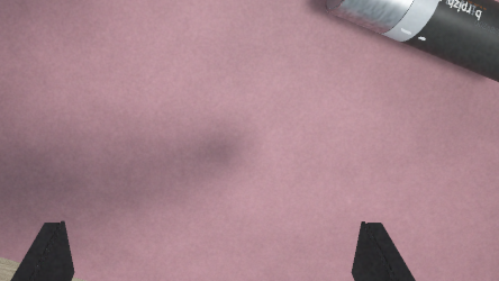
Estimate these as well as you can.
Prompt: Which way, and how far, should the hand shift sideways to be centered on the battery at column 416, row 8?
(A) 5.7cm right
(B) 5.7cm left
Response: (A)

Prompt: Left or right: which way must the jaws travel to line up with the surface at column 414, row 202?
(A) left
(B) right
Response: (B)

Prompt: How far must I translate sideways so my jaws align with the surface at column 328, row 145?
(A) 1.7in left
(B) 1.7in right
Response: (B)

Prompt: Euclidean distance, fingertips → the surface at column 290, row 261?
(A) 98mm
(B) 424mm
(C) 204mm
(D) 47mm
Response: (A)

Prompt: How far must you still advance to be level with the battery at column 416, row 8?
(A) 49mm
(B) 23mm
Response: (A)

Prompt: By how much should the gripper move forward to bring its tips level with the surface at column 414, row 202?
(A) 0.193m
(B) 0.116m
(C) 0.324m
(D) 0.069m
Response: (D)

